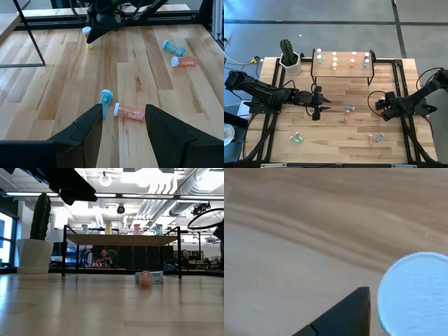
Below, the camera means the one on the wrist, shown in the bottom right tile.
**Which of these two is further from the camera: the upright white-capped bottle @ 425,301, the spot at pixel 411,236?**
I think the spot at pixel 411,236.

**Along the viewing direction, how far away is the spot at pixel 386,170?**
The camera is 16.2 cm from the spot at pixel 386,170.

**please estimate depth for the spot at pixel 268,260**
16.8 cm.

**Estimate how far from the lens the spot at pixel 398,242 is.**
The camera is 14.6 cm from the spot at pixel 398,242.

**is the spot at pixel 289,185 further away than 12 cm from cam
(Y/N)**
Y.

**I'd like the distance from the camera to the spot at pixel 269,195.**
18.2 cm from the camera.

